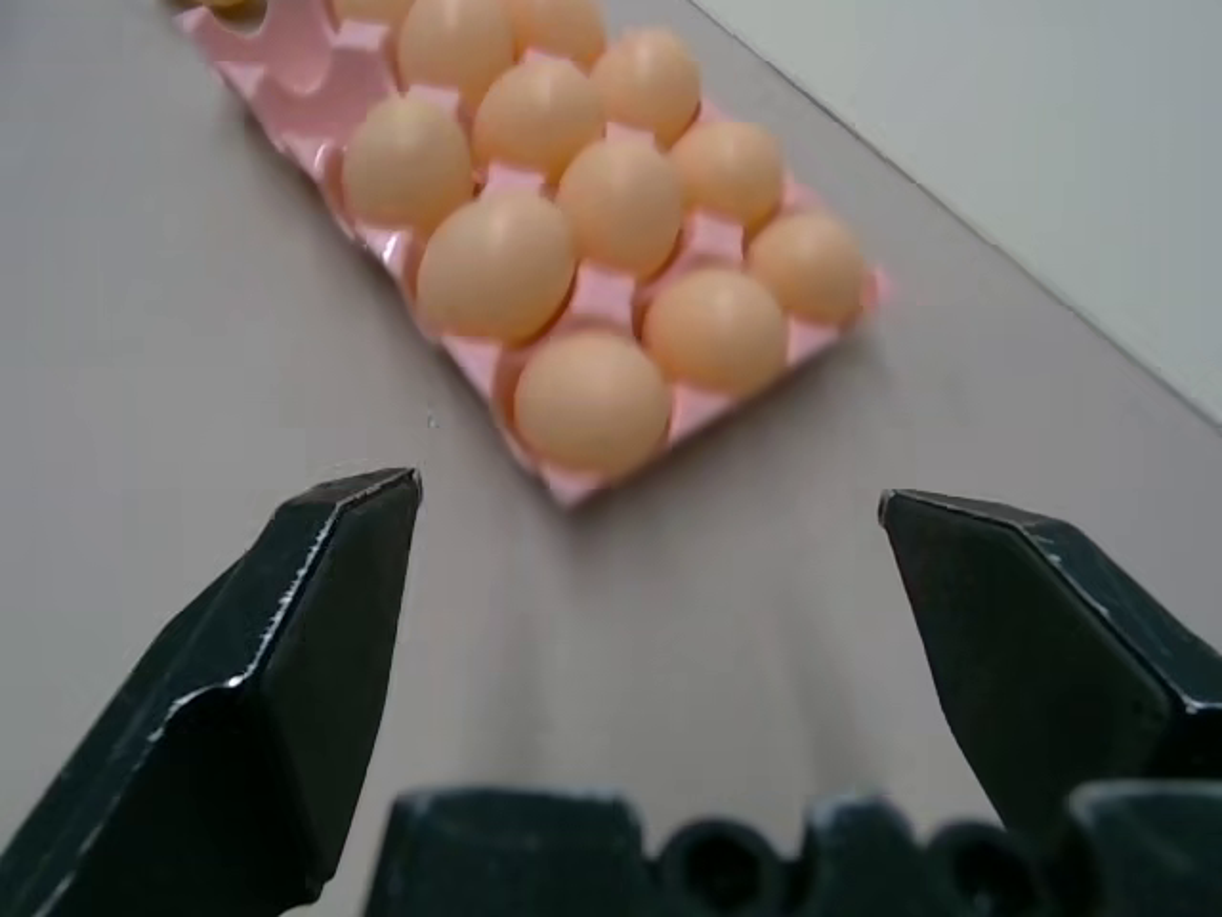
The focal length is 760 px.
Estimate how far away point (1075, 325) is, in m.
0.274
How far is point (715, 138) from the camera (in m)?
0.240
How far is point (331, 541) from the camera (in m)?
0.070
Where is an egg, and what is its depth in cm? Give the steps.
Pixel: (592, 400)
Endpoints: (519, 377), (668, 426)
Apparent size = sqrt((668 - 519)^2 + (426 - 377)^2) = 157 px
True size: about 4.0 cm
Depth = focal length * true size / apparent size = 760 * 4.0 / 157 = 19.4 cm
